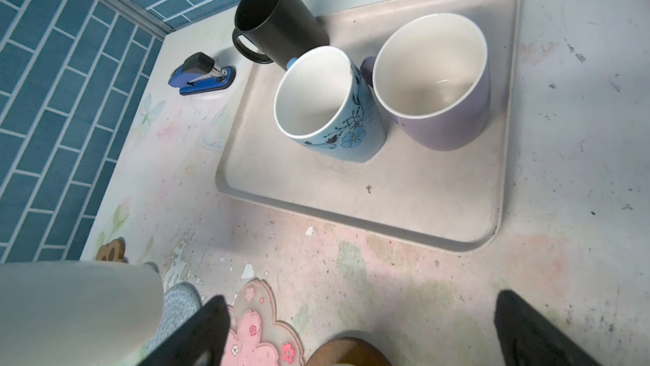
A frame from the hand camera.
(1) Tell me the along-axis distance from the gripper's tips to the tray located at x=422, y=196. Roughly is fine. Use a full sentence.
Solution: The approach depth from the fingertips to the tray located at x=422, y=196 is about 16 centimeters.
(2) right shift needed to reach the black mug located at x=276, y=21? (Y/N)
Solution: N
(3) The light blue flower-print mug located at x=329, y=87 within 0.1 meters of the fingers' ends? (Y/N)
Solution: N
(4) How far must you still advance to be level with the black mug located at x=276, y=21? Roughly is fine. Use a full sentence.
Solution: Only counting the approach direction, the black mug located at x=276, y=21 is forward of the fingertip plane by 29 centimeters.
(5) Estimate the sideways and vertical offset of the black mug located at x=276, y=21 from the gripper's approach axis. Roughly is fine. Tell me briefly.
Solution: Go 9 centimeters left and 7 centimeters up.
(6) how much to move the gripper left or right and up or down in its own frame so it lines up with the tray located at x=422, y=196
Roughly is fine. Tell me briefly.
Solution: Go 7 centimeters right and 7 centimeters down.
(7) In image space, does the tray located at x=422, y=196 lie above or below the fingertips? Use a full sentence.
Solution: In the picture, the tray located at x=422, y=196 is above the fingertips.
